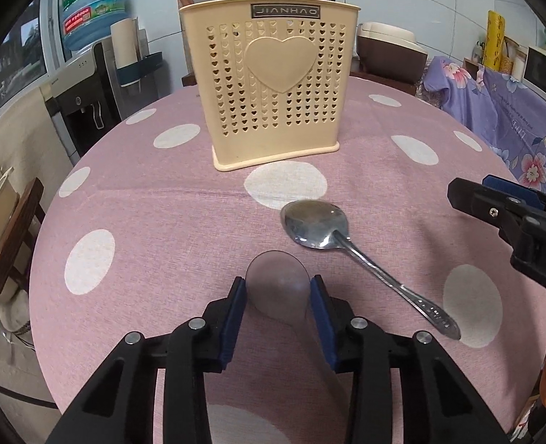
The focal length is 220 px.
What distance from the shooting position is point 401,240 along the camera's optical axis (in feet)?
0.470

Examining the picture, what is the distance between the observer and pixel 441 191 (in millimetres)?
177

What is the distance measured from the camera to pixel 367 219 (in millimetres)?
158

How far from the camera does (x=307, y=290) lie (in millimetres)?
116

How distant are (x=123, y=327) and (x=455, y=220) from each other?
27.9 centimetres

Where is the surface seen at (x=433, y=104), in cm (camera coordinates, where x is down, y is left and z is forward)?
(-39.5, -52.8, 51.2)

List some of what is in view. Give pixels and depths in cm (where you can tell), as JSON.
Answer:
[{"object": "wooden stool", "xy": [14, 243]}, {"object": "pink dotted tablecloth", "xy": [152, 207], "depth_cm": 17.8}, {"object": "clear plastic spoon", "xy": [278, 283]}, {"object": "cream perforated utensil holder", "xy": [274, 84], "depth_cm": 15.1}, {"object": "metal spoon", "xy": [316, 225], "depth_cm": 14.1}, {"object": "water dispenser", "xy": [83, 91]}]

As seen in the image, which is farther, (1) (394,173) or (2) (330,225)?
(1) (394,173)

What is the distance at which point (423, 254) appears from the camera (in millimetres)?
134

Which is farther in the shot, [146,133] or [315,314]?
[146,133]

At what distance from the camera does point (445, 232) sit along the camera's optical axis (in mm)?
145

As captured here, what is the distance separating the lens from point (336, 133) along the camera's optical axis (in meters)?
0.206

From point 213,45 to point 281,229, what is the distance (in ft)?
0.475

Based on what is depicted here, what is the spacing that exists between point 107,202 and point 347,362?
0.251 metres

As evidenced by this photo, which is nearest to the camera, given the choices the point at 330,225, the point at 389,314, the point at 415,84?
the point at 389,314

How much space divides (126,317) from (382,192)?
0.223 meters

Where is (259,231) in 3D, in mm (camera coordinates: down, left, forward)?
(6, 9, 156)

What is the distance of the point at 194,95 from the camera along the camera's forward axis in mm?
395
